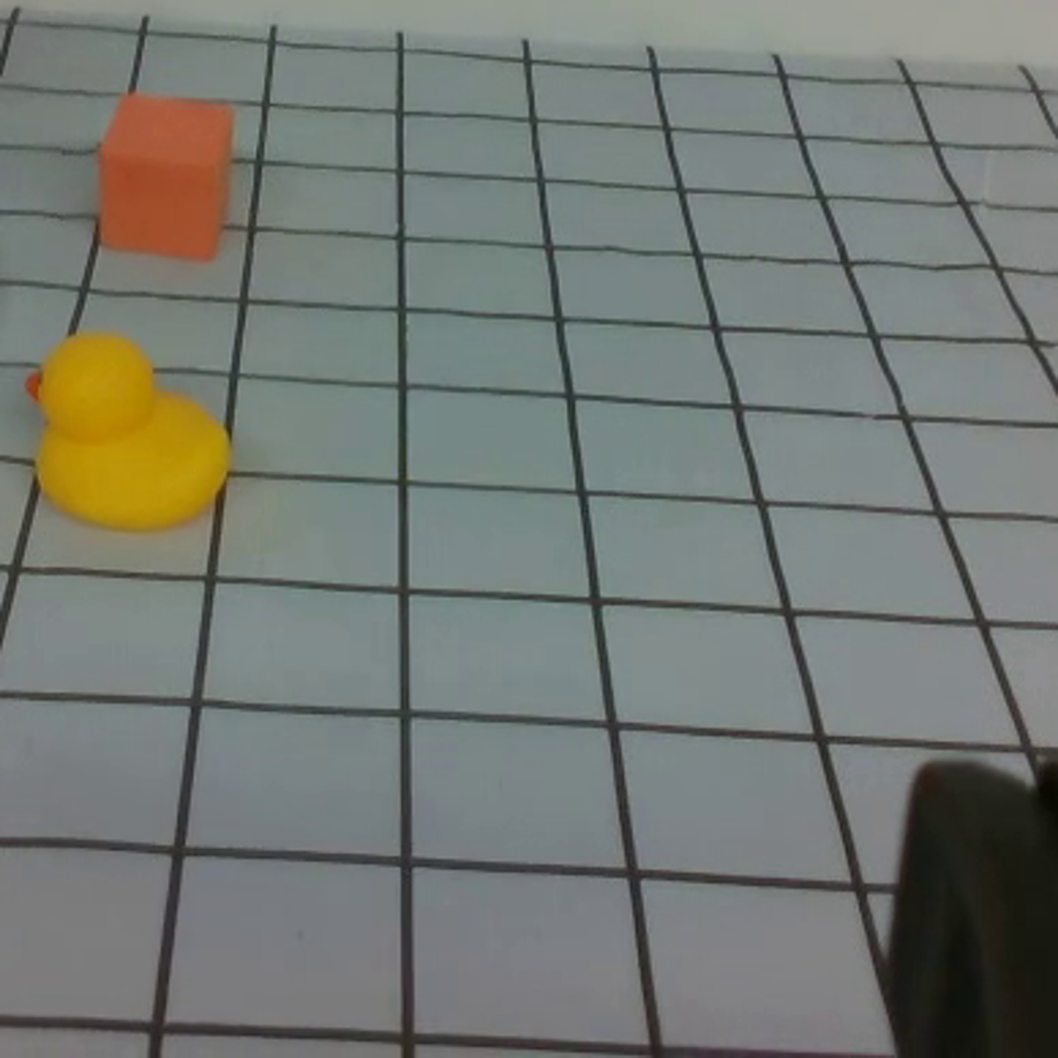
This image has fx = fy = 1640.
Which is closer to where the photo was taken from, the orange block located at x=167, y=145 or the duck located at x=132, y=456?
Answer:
the duck
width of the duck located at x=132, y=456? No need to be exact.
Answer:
2 inches
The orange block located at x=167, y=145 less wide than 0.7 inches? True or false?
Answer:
false
